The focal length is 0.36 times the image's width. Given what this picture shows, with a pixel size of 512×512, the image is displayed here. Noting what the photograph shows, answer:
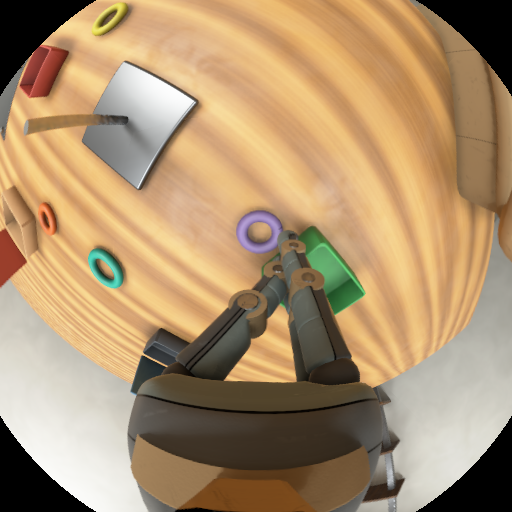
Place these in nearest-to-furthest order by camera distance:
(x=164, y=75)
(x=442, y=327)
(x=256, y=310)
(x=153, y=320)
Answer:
(x=256, y=310), (x=164, y=75), (x=153, y=320), (x=442, y=327)

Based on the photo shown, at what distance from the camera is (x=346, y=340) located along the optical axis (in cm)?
31.2

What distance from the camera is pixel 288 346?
317 mm

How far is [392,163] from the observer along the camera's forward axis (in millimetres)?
136

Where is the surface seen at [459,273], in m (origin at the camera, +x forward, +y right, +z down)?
(0.216, 0.449, 0.039)

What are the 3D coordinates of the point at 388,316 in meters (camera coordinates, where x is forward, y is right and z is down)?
(0.274, 0.257, 0.117)

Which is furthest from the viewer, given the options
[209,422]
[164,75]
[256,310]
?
[164,75]

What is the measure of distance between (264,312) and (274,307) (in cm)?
1.1

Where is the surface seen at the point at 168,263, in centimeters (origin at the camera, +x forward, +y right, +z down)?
(21.4, -11.2, 1.0)

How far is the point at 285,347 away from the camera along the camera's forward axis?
1.048 ft

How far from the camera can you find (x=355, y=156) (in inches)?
5.46

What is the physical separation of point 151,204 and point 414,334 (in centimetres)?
63.9

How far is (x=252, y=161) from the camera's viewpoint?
0.488 feet

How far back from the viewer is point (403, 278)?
0.725ft

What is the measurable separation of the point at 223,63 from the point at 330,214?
0.18 m

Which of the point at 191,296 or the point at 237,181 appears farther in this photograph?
the point at 191,296

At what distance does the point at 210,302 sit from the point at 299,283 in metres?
0.20

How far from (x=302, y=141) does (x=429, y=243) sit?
0.785 feet

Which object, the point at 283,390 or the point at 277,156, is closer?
the point at 283,390

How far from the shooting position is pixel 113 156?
0.13 meters

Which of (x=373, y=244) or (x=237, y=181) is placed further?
(x=373, y=244)

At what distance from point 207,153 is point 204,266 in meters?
0.13

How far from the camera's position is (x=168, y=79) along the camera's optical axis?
0.10m
